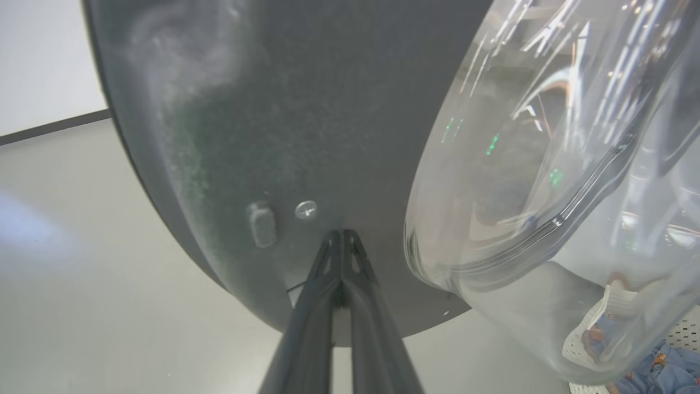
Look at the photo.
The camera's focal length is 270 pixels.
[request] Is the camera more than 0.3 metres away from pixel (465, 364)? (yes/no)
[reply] yes
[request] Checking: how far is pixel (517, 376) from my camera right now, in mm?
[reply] I'd say 416 millimetres.
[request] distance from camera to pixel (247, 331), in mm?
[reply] 517 millimetres.
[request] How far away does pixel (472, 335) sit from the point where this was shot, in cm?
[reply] 46.4 centimetres, roughly.
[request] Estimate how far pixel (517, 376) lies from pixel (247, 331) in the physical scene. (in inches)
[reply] Best guess: 18.6 inches.
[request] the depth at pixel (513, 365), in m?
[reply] About 0.426 metres from the camera.
